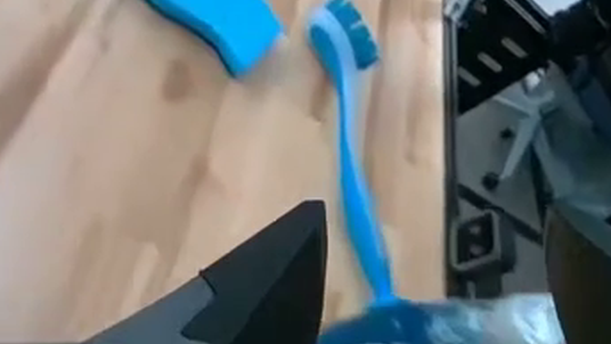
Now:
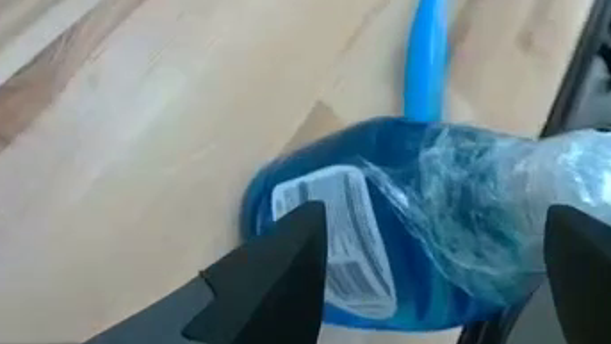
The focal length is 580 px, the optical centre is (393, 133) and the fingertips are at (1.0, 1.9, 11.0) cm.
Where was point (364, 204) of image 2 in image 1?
out of view
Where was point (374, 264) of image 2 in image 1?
out of view
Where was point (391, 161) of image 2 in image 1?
[410, 338]
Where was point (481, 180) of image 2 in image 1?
[471, 341]
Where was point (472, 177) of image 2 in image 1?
[465, 340]
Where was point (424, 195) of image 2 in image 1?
out of view
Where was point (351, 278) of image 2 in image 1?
out of view
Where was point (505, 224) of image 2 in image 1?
out of view
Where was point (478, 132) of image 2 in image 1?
[457, 311]
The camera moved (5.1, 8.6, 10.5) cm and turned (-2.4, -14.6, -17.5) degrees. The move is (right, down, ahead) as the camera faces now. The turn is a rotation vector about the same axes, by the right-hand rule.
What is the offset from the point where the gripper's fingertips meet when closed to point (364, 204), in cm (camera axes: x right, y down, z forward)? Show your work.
In image 1: out of view, so can't triangulate
Depth ≈ 17.3 cm
Right of the camera = (x - centre x) × depth / focal length = (364 - 393) × 17.3 / 580 = -0.9 cm
Down from the camera = (y - centre y) × depth / focal length = (204 - 133) × 17.3 / 580 = 2.1 cm
From the fingertips = (right, down, depth) - fingertips = (-0.9, 2.1, 17.3) - (1.0, 1.9, 11.0) = (-1.9, 0.2, 6.3) cm
Between the fingers? no
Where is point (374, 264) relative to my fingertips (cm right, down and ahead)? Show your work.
In image 1: out of view, so can't triangulate
Depth ≈ 17.2 cm
Right of the camera = (x - centre x) × depth / focal length = (374 - 393) × 17.2 / 580 = -0.6 cm
Down from the camera = (y - centre y) × depth / focal length = (264 - 133) × 17.2 / 580 = 3.9 cm
From the fingertips = (right, down, depth) - fingertips = (-0.6, 3.9, 17.2) - (1.0, 1.9, 11.0) = (-1.6, 2.0, 6.2) cm
Between the fingers? no
